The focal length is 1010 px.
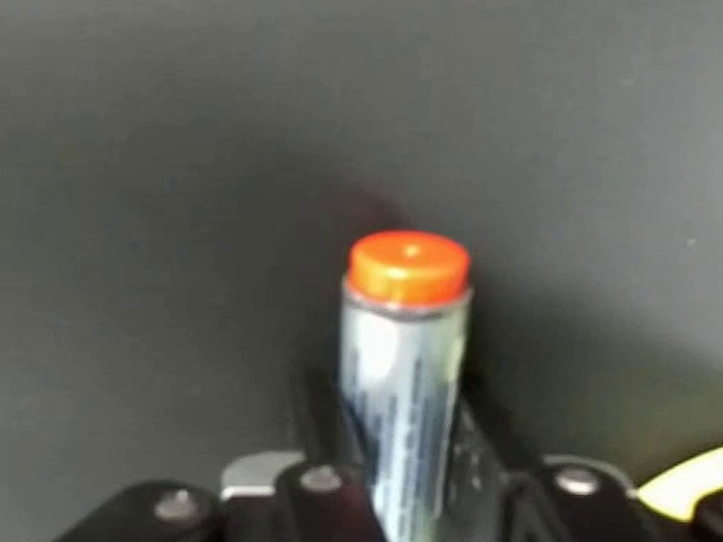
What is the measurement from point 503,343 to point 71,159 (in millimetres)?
78

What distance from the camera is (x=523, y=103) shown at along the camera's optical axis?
0.530 feet

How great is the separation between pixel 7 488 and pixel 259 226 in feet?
0.22

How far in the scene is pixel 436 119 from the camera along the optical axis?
160 millimetres

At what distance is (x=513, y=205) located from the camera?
16.8 centimetres

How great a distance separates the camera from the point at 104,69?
0.491 ft

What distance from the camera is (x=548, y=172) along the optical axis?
0.17 meters

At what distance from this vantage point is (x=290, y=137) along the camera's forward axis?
0.16 m

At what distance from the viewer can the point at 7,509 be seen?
0.17 meters

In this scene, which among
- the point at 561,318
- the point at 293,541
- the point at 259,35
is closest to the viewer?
the point at 293,541

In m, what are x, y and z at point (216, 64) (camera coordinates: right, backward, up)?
(-0.022, -0.152, 0.031)

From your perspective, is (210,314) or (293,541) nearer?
(293,541)

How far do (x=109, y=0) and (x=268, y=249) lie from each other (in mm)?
46

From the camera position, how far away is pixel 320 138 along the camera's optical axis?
0.521 feet

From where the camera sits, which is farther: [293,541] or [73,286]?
[73,286]

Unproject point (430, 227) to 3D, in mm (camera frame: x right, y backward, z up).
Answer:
(11, -167, 7)

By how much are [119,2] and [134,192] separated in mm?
29

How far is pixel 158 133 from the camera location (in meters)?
0.15

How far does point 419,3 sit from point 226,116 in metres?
0.03

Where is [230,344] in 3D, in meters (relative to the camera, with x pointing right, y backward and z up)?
(-0.022, -0.169, -0.012)

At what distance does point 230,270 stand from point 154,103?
0.03 meters

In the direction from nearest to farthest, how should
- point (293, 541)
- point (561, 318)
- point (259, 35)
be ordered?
point (293, 541)
point (259, 35)
point (561, 318)
